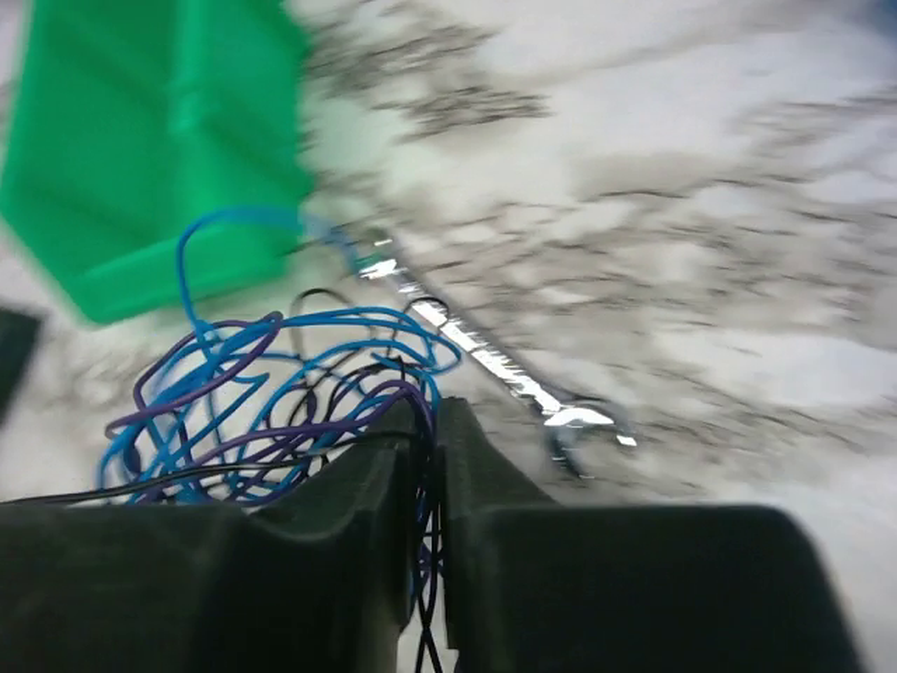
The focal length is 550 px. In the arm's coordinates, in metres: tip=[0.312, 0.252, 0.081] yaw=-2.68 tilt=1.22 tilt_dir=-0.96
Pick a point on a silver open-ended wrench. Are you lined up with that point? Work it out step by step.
Silver open-ended wrench: at (568, 414)
Where the gripper would land if it went straight down: (502, 441)
Gap right in the picture ≈ 0.025 m
Gap up in the picture ≈ 0.009 m
Picture right, in the arm's axes = (cos(yaw), sin(yaw)) = (cos(-2.68), sin(-2.68)) = (-0.895, -0.445)
Picture up, in the arm's axes = (-sin(yaw), cos(yaw)) = (0.445, -0.895)
Move = gap right · picture right + gap up · picture up = 0.025 · (-0.895, -0.445) + 0.009 · (0.445, -0.895) = (-0.018, -0.019) m
Target = tip + move = (0.312, 0.252) + (-0.018, -0.019) = (0.294, 0.233) m
Distance to move = √((-0.018)² + (-0.019)²) = 0.026 m
Lined up (within 0.02 m)? 0.026 ≥ 0.02, so no
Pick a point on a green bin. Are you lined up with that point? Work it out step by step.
Green bin: at (154, 118)
Where the gripper would land if it went straight down: (502, 441)
Gap right in the picture ≈ -0.201 m
Gap up in the picture ≈ 0.200 m
Picture right, in the arm's axes = (cos(yaw), sin(yaw)) = (cos(-2.68), sin(-2.68)) = (-0.895, -0.445)
Picture up, in the arm's axes = (-sin(yaw), cos(yaw)) = (0.445, -0.895)
Move = gap right · picture right + gap up · picture up = -0.201 · (-0.895, -0.445) + 0.200 · (0.445, -0.895) = (0.269, -0.090) m
Target = tip + move = (0.312, 0.252) + (0.269, -0.090) = (0.581, 0.162) m
Distance to move = √(0.269² + (-0.090)²) = 0.284 m
Lined up (within 0.02 m)? 0.284 ≥ 0.02, so no
